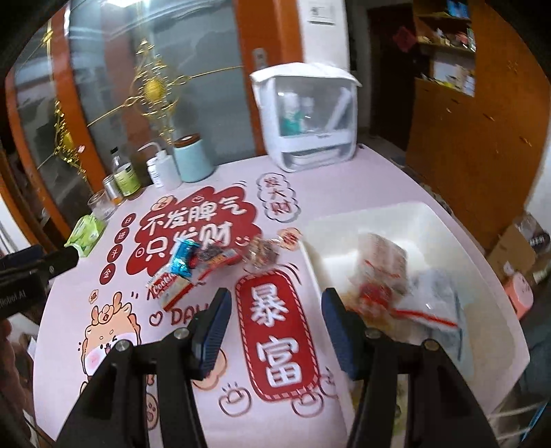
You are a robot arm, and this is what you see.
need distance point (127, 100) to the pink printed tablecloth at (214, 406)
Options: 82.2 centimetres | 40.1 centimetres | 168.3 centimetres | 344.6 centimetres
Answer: 82.2 centimetres
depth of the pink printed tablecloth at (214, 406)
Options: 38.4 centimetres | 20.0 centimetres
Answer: 20.0 centimetres
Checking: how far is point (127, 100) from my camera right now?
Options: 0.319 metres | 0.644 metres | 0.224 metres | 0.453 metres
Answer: 0.453 metres
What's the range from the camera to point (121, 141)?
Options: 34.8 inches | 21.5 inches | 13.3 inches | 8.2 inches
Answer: 21.5 inches
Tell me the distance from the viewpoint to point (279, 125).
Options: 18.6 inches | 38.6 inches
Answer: 18.6 inches
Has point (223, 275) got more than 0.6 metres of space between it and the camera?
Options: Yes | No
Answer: No
